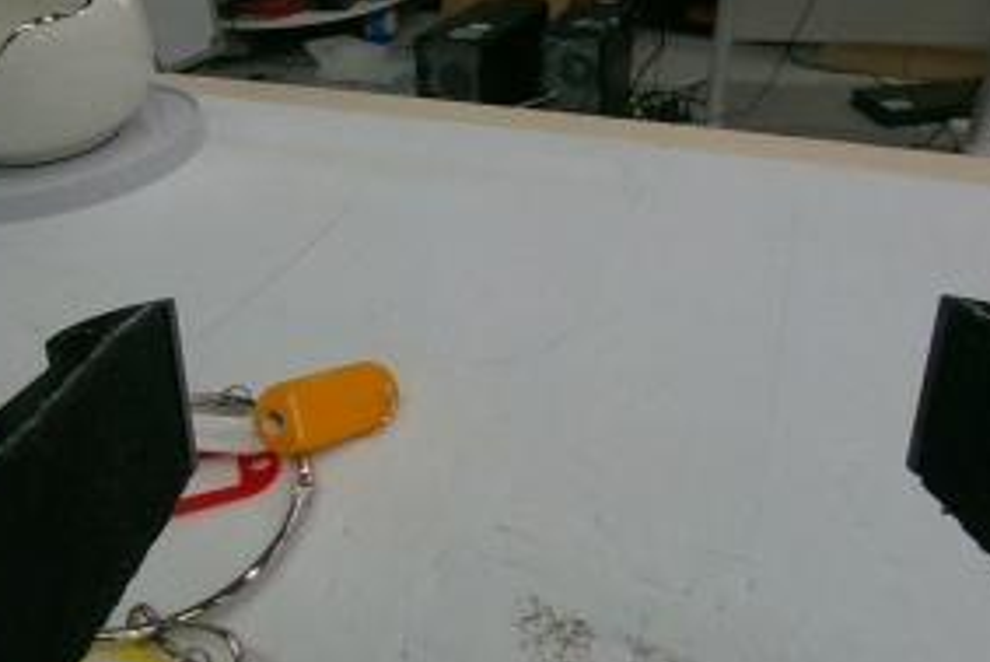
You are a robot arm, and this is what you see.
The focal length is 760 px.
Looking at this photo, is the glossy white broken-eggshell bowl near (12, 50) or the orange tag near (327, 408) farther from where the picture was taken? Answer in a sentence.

The glossy white broken-eggshell bowl is more distant.

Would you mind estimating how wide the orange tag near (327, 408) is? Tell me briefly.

2.0 centimetres wide.

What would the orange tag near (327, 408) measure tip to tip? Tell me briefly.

Roughly 4.5 centimetres.

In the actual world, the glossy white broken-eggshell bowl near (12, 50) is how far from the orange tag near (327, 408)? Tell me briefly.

About 25.4 centimetres.

